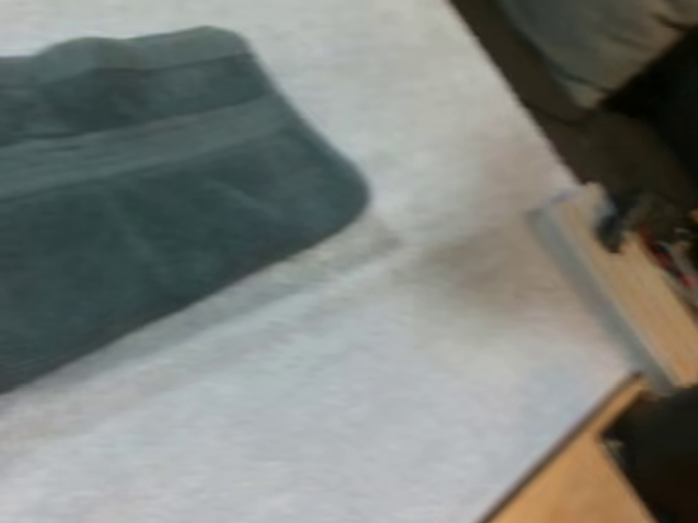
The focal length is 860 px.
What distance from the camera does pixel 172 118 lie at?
0.40 m

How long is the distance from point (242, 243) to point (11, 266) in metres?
0.11

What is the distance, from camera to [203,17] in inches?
17.86

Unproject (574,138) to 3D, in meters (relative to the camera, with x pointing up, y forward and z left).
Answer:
(0.173, 1.224, -0.318)

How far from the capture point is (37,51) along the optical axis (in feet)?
1.25

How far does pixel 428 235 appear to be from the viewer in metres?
0.50

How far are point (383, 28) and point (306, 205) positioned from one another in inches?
6.87

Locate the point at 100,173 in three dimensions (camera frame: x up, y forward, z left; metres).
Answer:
(0.037, 0.364, 0.105)

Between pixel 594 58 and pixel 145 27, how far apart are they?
890 mm

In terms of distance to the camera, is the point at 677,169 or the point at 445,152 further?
the point at 677,169

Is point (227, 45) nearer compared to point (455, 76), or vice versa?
point (227, 45)

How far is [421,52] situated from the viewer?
1.898 feet

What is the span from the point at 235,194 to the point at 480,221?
0.18m

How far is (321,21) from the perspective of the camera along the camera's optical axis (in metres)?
0.52

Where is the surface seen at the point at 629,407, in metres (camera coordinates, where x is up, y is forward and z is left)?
(-0.090, 0.533, -0.174)

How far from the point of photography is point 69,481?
12.10 inches

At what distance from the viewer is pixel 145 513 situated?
12.51 inches

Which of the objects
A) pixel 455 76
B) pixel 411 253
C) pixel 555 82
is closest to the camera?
pixel 411 253

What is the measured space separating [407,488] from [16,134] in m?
0.23

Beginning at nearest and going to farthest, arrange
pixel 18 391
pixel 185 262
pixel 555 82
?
pixel 18 391, pixel 185 262, pixel 555 82

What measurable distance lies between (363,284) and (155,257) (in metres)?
0.12

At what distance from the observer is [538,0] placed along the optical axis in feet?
3.68

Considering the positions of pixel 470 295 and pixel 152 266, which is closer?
pixel 152 266
